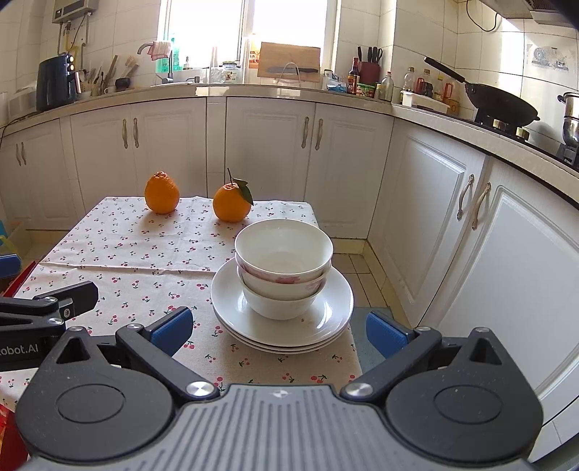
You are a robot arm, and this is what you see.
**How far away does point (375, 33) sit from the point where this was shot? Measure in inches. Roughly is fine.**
Depth: 48 in.

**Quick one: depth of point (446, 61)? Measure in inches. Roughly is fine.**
I'd estimate 42 in.

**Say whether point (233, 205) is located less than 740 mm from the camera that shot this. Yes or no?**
Yes

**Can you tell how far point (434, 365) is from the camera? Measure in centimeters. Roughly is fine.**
The camera is 8 cm from point (434, 365).

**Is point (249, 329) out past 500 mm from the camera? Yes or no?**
No

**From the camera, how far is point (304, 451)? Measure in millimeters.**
It's roughly 36 mm from the lens.

